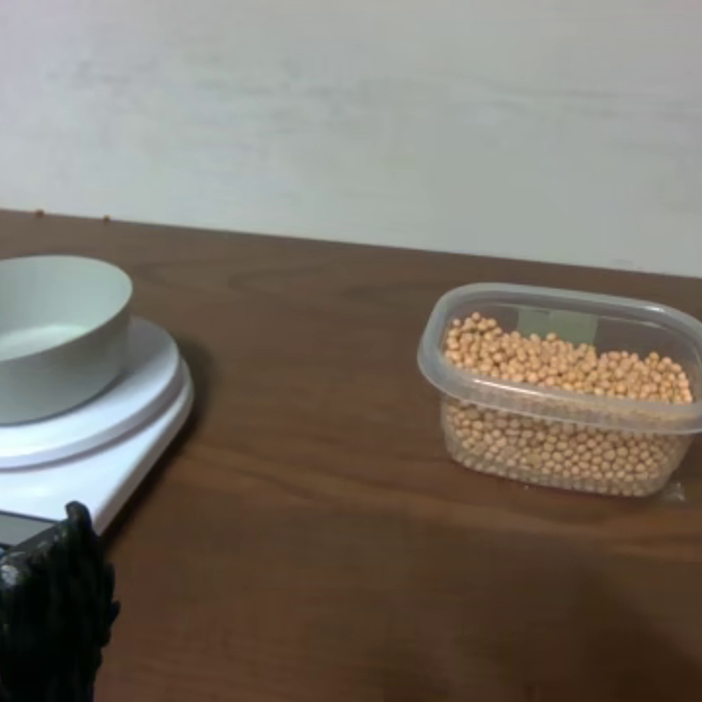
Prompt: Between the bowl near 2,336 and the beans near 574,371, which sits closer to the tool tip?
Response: the beans

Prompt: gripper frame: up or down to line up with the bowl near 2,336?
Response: down

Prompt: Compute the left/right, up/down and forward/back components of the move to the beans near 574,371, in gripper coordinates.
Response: right: 89 mm; down: 86 mm; forward: 242 mm

